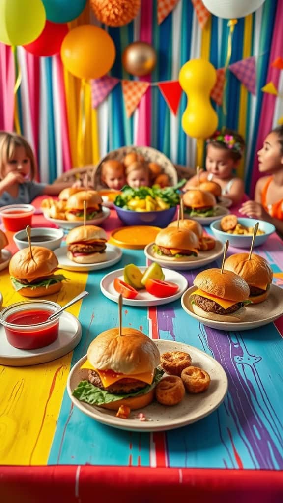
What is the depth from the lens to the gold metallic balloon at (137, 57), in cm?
366.4
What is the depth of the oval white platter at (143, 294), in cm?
171.0
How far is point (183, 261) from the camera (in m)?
1.938
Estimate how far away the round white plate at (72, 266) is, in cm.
202.3
